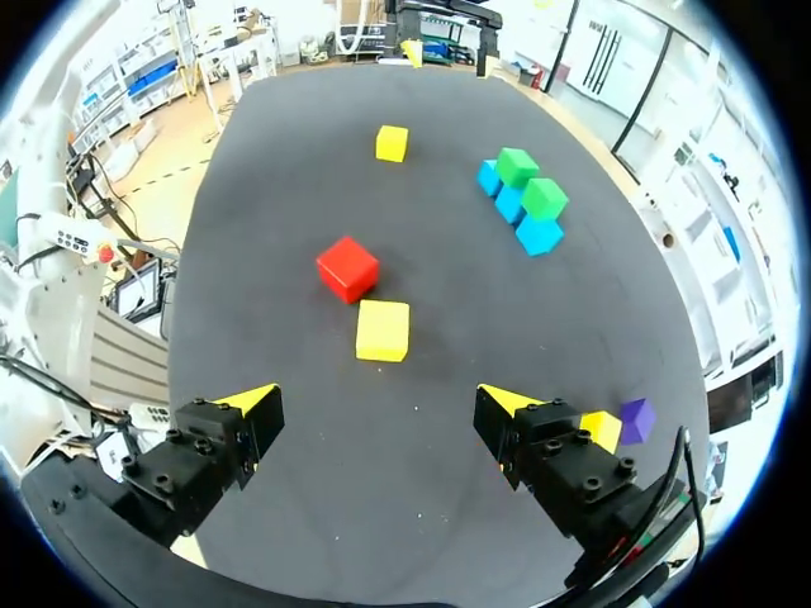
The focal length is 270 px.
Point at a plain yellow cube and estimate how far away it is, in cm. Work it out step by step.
Pixel: (382, 341)
Edges: (357, 331), (408, 331)
Span in pixels = 408 − 357 = 51 px
True span ≈ 2.9 cm
Depth = focal length × true span / span in pixels = 270 × 2.9 / 51 = 15.4 cm
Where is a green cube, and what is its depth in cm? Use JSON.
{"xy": [516, 167], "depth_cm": 20.5}
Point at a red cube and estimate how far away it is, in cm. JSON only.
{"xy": [347, 266], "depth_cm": 17.3}
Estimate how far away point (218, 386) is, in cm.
15.6
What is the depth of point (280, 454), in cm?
14.2
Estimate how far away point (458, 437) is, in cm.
15.5
